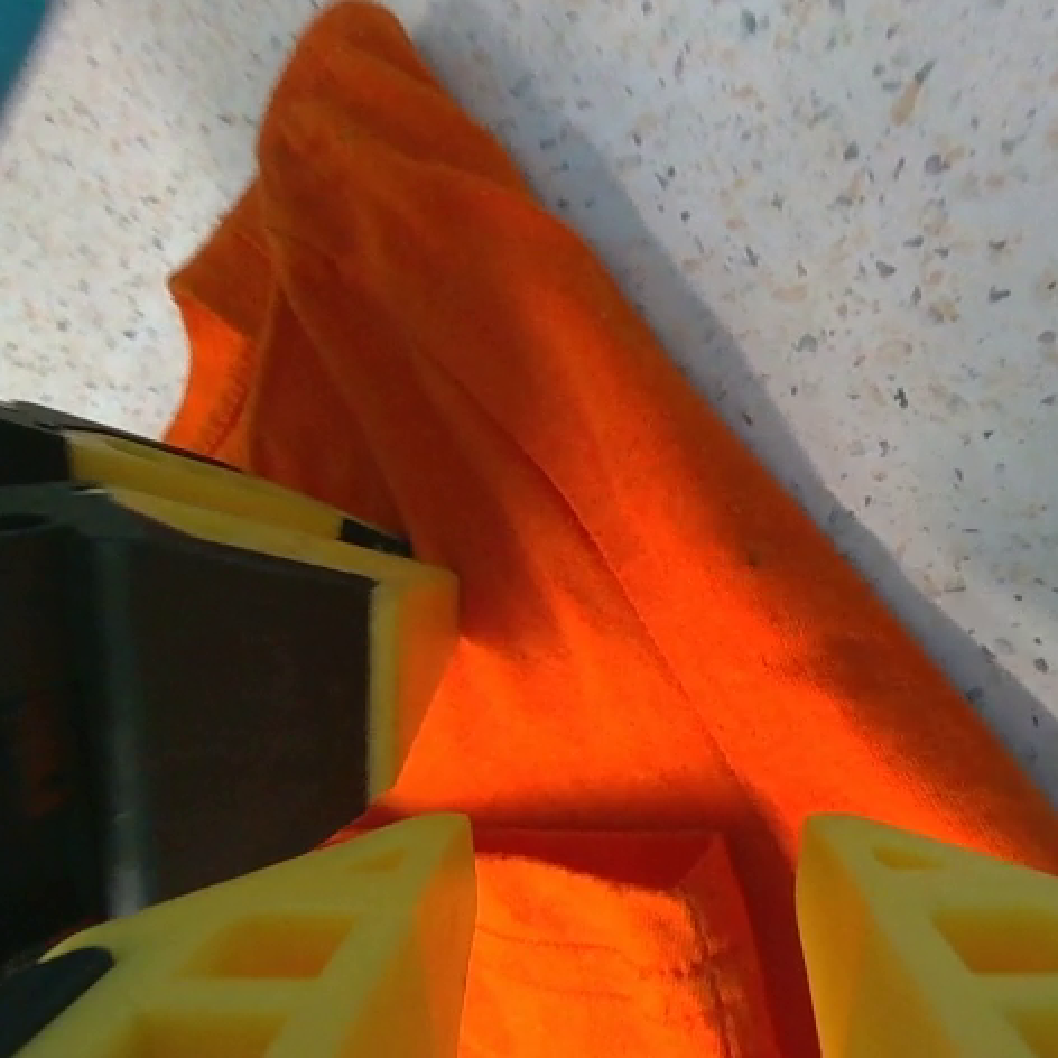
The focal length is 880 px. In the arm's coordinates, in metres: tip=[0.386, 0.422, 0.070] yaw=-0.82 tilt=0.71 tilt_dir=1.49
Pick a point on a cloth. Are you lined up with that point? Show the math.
Cloth: pixel (680, 678)
Spot straight below the gripper: (775, 773)
Gap right in the image: about -0.015 m
Gap up in the image: about 0.014 m
Image right, in the arm's axes = (cos(yaw), sin(yaw)) = (cos(-0.82), sin(-0.82)) = (0.682, -0.731)
Image up, in the arm's axes = (-sin(yaw), cos(yaw)) = (0.731, 0.682)
Move = gap right * image right + gap up * image up = -0.015 * (0.682, -0.731) + 0.014 * (0.731, 0.682) = (0.000, 0.021) m
New position = tip + move = (0.386, 0.422) + (0.000, 0.021) = (0.386, 0.443) m
Length of the move = sqrt(0.000^2 + 0.021^2) = 0.021 m
Lined up (within 0.02 m)? 0.021 >= 0.02, so no
